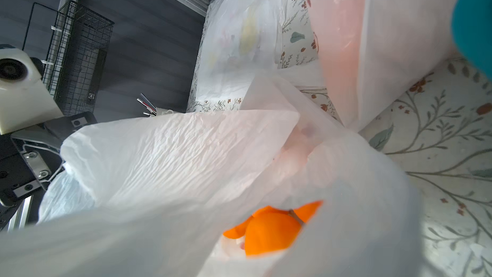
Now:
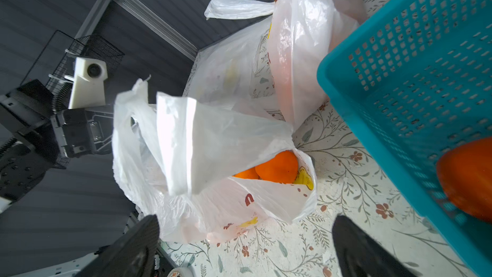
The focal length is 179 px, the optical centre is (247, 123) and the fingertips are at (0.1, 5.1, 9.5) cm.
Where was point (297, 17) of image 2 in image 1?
out of view
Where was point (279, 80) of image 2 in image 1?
[331, 41]
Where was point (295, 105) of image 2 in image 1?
[363, 88]
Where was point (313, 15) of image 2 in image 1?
out of view
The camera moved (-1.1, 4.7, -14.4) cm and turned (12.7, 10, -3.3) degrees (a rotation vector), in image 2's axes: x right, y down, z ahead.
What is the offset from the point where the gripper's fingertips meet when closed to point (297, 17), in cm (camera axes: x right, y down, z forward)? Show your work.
In image 1: out of view, so can't triangulate
Depth ≈ 25.9 cm
Right of the camera ≈ 7.2 cm
Down from the camera ≈ -14.3 cm
Offset = (right, down, depth) - fingertips = (7.2, -14.3, 25.9) - (0.1, 5.1, 9.5) = (7.1, -19.4, 16.4) cm
Between the fingers? no
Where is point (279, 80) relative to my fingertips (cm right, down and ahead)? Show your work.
In image 1: (331, 41)
Lens distortion: small
Without the rotation = (331, 41) rotated by (-12.7, -10, 3.3) degrees = (294, 92)
Disparity in x = 294 - 279 = 15 px
Pixels from centre = 294 - 247 = 47 px
Depth = (focal length * move right - pixels from centre * move ahead) / disparity = (179 * (-1.1) - 47 * (-14.4)) / 15 = (-196.9 - (-676.8)) / 15 = 479.9 / 15 = 32.0 cm
Right of the camera ≈ 5.7 cm
Down from the camera ≈ -7.2 cm
Offset = (right, down, depth) - fingertips = (5.7, -7.2, 32.0) - (0.1, 5.1, 9.5) = (5.6, -12.3, 22.5) cm
Between the fingers? no
